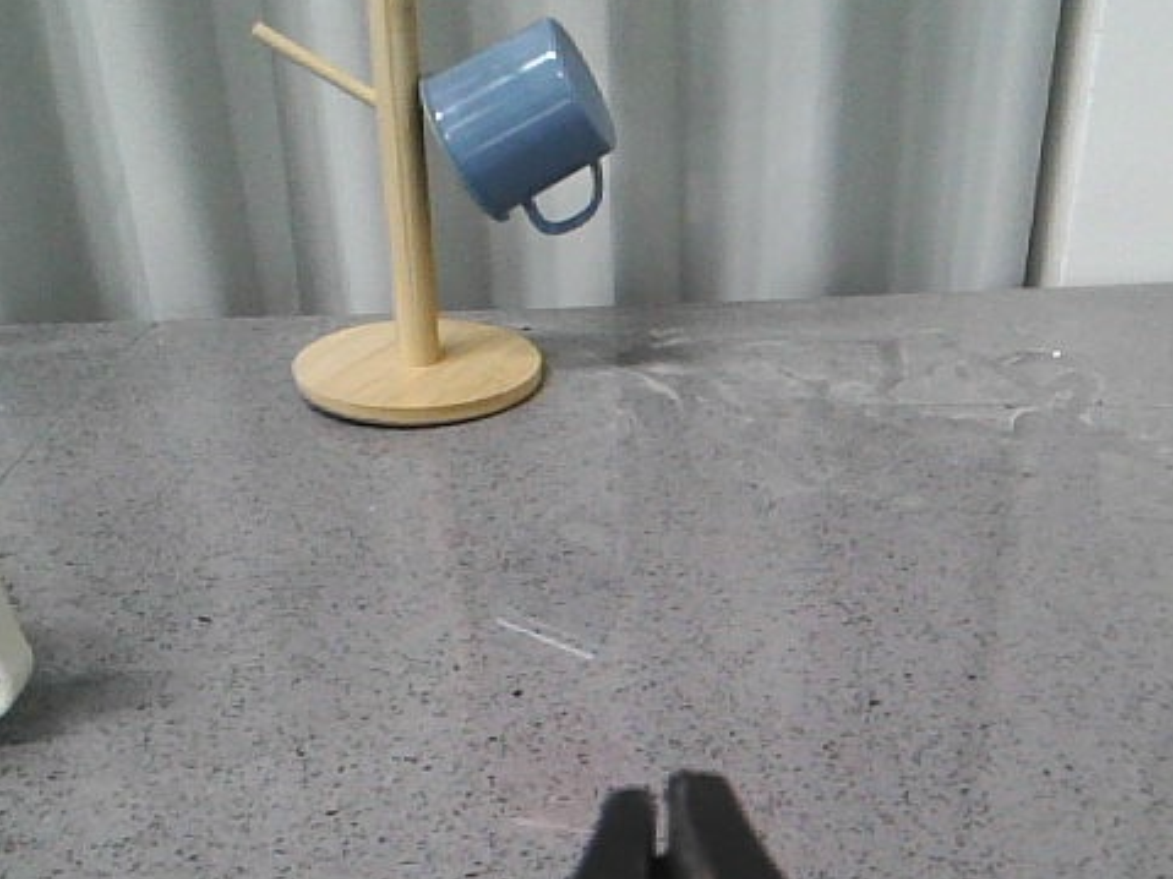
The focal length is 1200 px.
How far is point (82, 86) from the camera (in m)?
0.693
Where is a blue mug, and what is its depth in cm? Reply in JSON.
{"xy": [520, 116], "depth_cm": 53.2}
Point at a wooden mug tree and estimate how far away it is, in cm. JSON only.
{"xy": [415, 368], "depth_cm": 60.7}
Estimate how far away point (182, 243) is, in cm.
72.8
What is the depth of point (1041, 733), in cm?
35.5
